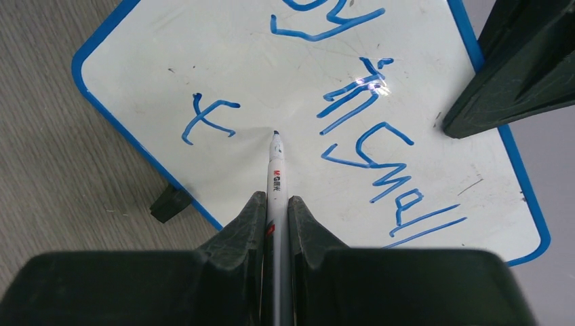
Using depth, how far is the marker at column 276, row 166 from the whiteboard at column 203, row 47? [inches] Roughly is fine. 3
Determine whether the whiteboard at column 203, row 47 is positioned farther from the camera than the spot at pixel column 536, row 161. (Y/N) N.
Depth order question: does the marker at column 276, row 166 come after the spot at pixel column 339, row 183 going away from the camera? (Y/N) N.
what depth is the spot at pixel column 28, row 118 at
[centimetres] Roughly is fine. 19
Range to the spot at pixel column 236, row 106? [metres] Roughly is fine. 0.18
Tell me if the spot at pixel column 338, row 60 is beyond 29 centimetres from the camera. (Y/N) N.
